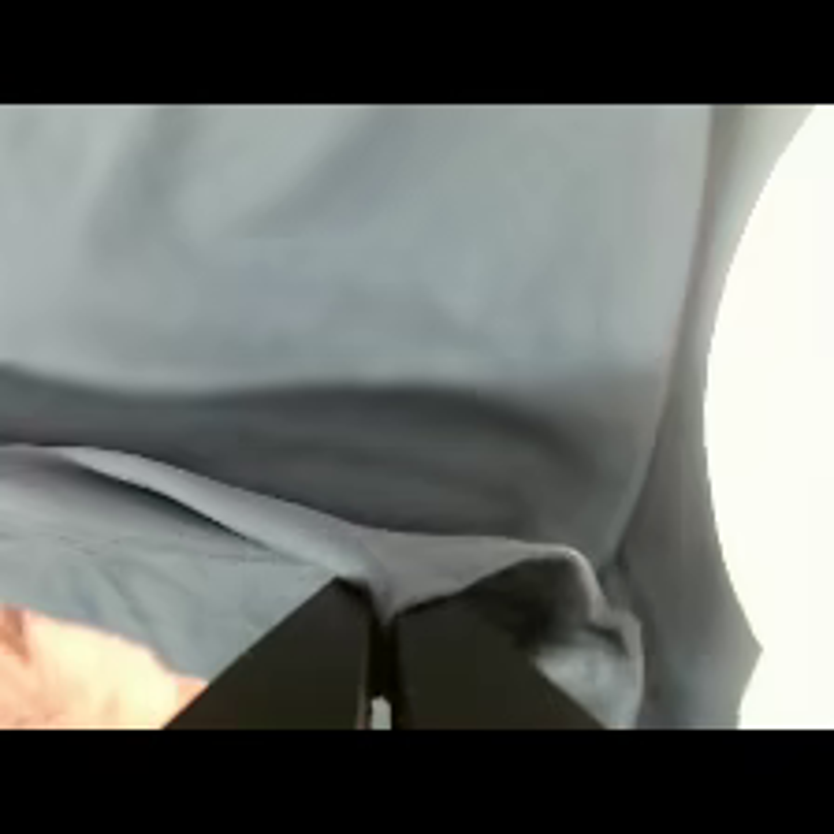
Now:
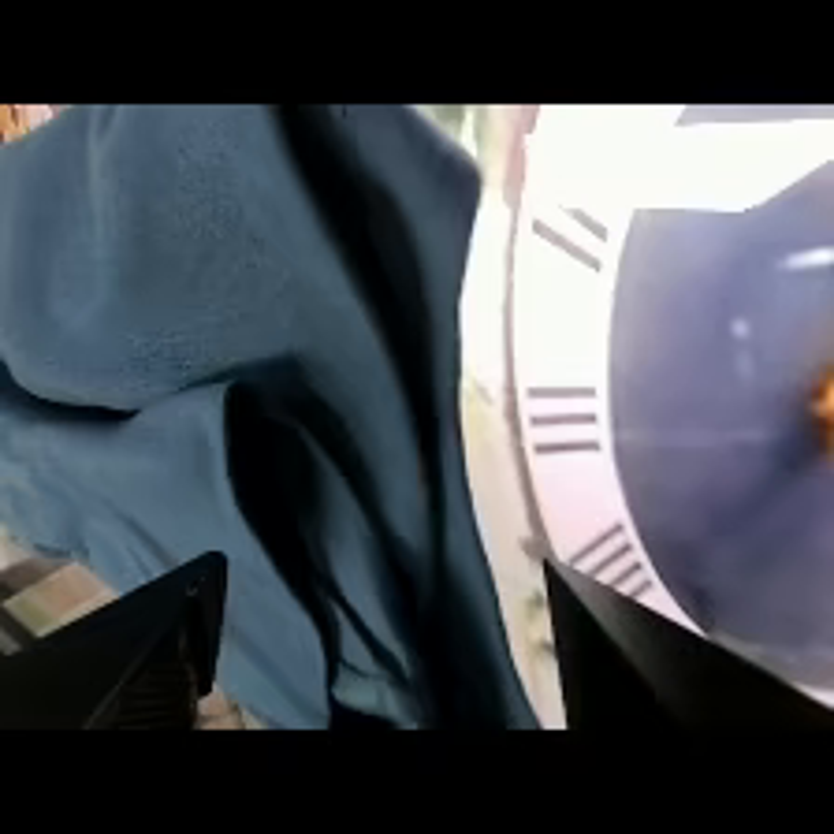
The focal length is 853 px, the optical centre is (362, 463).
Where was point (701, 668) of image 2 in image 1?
on the gripper
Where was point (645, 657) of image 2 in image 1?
on the gripper
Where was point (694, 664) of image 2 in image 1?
on the gripper
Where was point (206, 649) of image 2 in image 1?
on the gripper
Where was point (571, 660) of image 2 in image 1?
on the gripper
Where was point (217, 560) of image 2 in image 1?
on the gripper
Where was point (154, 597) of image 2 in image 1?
on the gripper
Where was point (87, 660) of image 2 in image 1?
on the gripper
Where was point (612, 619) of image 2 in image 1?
on the gripper
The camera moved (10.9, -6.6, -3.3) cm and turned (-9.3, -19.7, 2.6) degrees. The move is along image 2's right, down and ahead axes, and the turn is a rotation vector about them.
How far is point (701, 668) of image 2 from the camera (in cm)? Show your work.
Match in image 1: it moves with the camera, so can't triangulate
Estimated depth ≈ 14.0 cm
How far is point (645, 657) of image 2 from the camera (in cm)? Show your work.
Match in image 1: it moves with the camera, so can't triangulate
Estimated depth ≈ 14.5 cm
